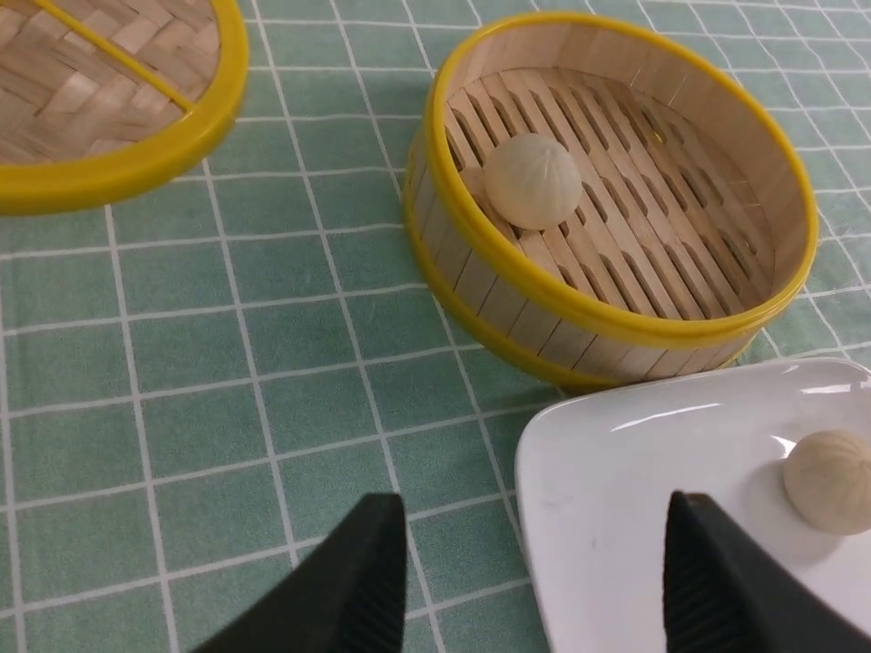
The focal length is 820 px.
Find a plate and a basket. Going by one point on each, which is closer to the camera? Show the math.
Plate: at (693, 433), depth ~ 42.5 cm
Basket: at (636, 105), depth ~ 52.2 cm
Compare the depths: 42.5 < 52.2
Closer: plate
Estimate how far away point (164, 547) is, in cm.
32.3
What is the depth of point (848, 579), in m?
0.41
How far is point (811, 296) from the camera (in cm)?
52.3
